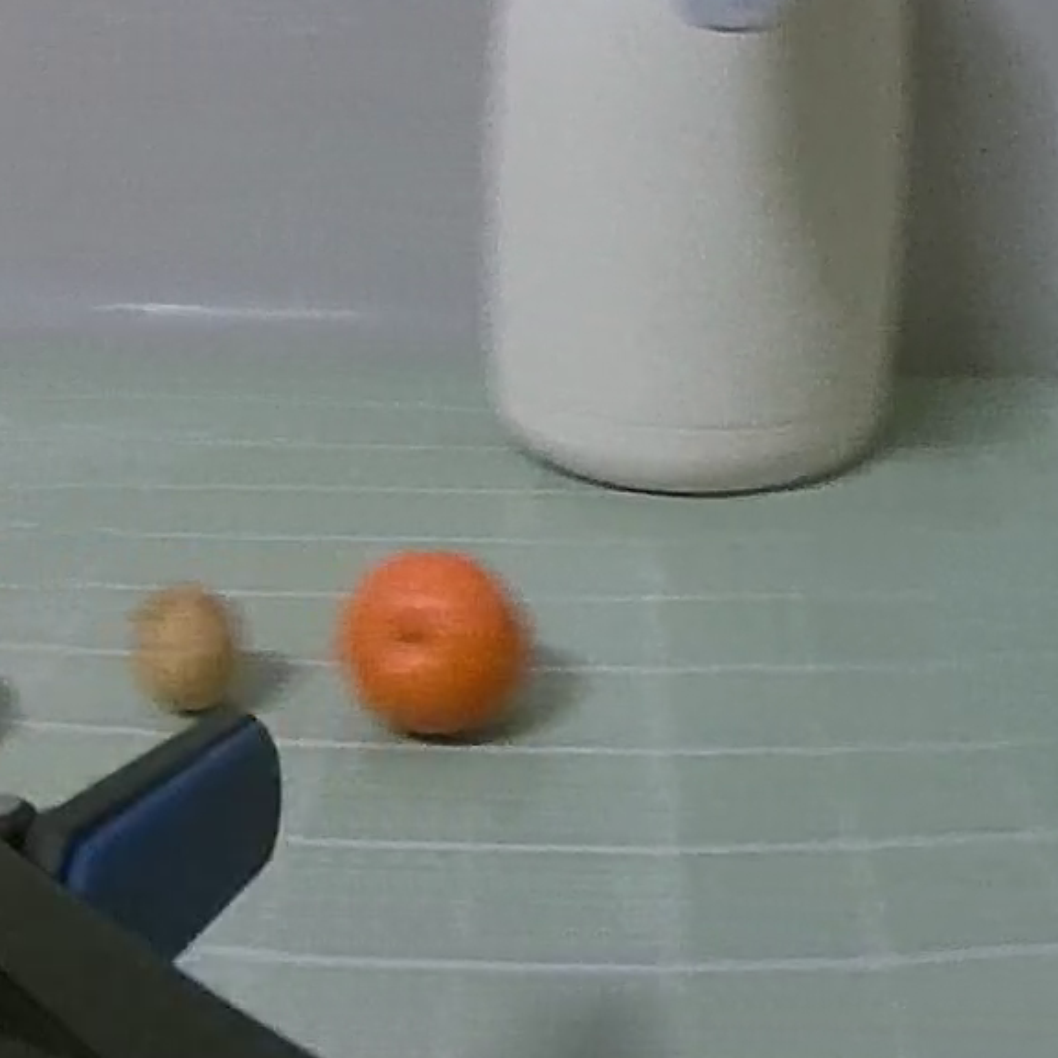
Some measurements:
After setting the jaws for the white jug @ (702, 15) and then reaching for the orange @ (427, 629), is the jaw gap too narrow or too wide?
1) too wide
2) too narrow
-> 1
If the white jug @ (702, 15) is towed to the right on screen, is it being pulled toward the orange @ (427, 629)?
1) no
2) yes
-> 1
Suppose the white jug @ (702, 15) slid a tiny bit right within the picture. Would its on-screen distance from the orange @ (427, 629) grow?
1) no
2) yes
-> 2
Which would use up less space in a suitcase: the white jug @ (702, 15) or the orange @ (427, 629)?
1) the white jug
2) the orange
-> 2
